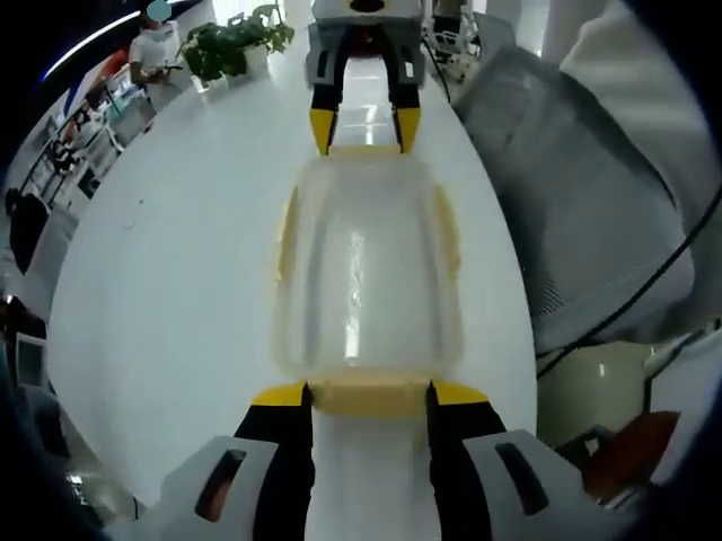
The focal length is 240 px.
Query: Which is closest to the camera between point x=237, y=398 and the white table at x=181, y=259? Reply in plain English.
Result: When point x=237, y=398 and the white table at x=181, y=259 are compared by distance to the camera, the closer is point x=237, y=398.
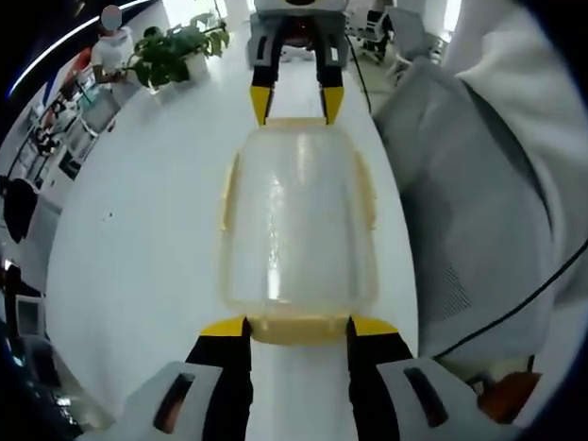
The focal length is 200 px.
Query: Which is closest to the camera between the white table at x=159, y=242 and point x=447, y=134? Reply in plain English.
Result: When the white table at x=159, y=242 and point x=447, y=134 are compared by distance to the camera, the closer is point x=447, y=134.
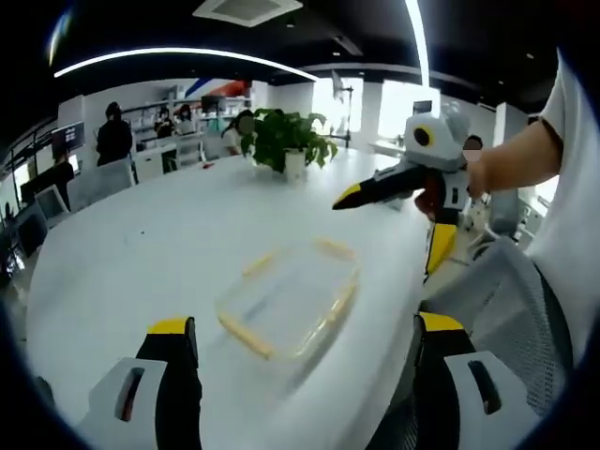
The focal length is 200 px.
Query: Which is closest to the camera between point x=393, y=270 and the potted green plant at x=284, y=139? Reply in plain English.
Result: When point x=393, y=270 and the potted green plant at x=284, y=139 are compared by distance to the camera, the closer is point x=393, y=270.
